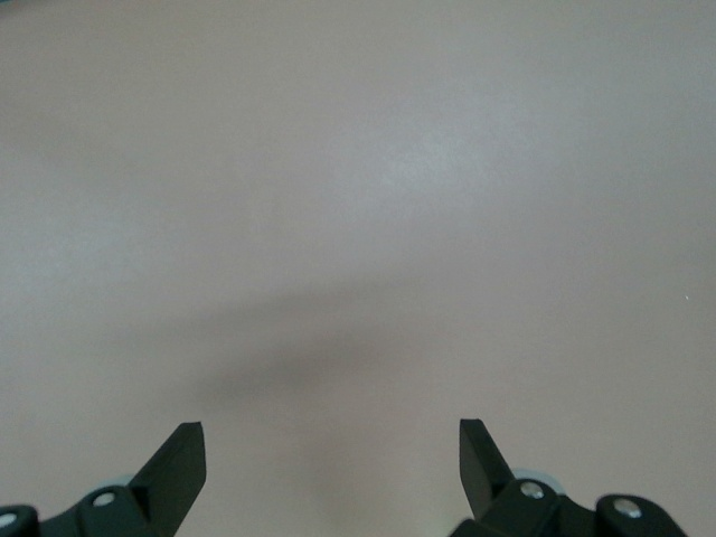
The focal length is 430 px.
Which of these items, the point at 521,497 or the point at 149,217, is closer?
the point at 521,497

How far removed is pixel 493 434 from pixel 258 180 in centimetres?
49.7

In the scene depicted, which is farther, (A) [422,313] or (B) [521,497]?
(A) [422,313]

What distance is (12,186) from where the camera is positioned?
0.62 meters

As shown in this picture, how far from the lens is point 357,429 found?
2.101 ft

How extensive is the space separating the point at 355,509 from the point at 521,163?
0.56 m

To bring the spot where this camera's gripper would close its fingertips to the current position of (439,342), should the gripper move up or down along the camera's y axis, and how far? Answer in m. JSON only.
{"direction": "down", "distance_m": 0.044}

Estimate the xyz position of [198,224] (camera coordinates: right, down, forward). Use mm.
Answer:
(-231, -66, 616)

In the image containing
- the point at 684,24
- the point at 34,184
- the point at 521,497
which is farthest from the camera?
the point at 34,184

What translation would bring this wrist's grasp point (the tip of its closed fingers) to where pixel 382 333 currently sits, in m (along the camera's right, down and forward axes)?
(0.041, 0.031, 0.457)

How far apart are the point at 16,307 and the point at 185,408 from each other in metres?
0.29

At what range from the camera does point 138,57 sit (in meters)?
0.59

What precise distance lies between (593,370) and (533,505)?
0.59 metres

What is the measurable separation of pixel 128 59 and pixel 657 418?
2.966 ft

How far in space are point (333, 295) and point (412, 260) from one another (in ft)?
0.40

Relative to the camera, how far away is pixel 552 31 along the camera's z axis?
56.2cm

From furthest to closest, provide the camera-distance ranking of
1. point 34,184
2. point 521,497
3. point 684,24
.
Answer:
1. point 34,184
2. point 684,24
3. point 521,497

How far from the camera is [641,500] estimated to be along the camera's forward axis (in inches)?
3.82

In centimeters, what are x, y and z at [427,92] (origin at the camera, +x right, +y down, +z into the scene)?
(9.0, -23.9, 58.0)

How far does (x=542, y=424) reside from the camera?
62.5cm

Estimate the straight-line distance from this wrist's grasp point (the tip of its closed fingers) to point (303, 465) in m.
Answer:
0.55

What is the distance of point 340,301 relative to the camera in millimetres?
618

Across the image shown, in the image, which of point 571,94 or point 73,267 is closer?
point 571,94

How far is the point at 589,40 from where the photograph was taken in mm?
561

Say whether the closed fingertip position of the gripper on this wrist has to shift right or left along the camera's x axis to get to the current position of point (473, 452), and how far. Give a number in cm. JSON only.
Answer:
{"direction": "right", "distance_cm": 4.5}

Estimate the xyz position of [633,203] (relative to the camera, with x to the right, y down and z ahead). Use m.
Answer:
(0.370, -0.091, 0.582)

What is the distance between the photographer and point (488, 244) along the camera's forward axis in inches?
23.57
